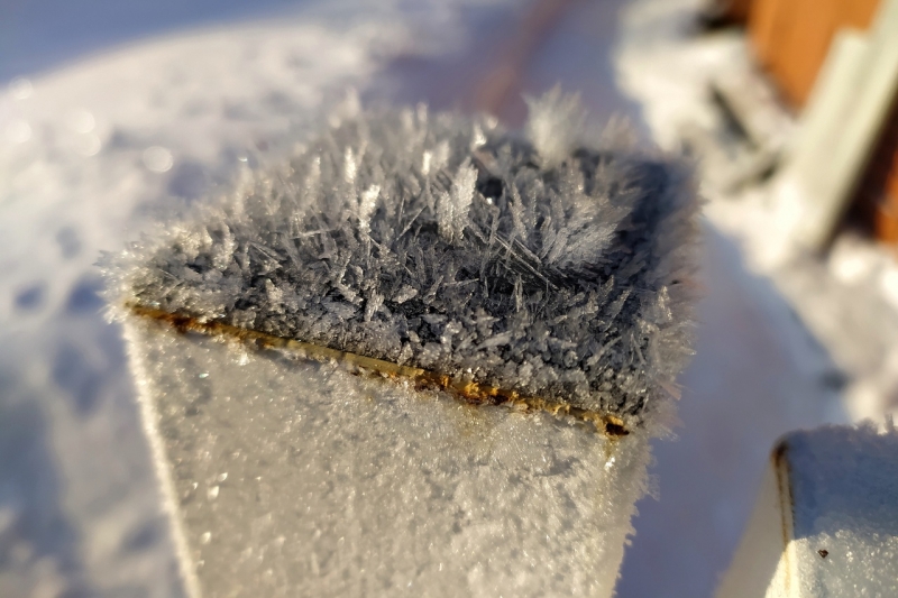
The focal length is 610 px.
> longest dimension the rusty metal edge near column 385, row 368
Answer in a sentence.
That's around 7.0 centimeters.
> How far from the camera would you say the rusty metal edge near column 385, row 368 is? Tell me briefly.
Close to 8.2 centimeters.
